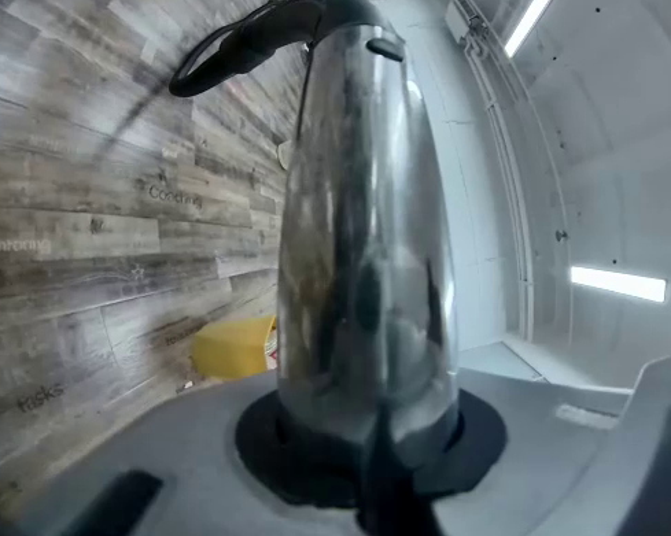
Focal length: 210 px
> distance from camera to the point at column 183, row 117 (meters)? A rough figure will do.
It's 0.52 meters away.
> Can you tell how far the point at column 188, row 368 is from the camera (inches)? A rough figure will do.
Around 21 inches.
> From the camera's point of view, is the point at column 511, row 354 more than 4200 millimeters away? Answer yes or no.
no
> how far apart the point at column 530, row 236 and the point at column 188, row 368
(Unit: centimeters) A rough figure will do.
They're about 405 centimeters apart.
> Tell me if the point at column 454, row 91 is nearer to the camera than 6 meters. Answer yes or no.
yes
